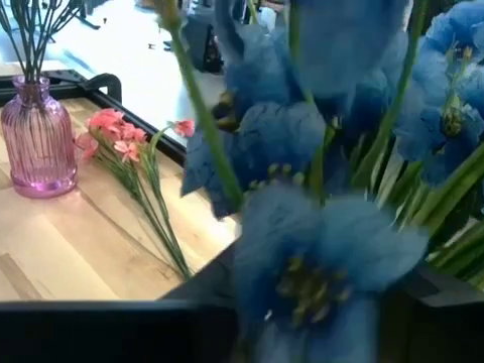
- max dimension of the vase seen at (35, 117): 0.123 m
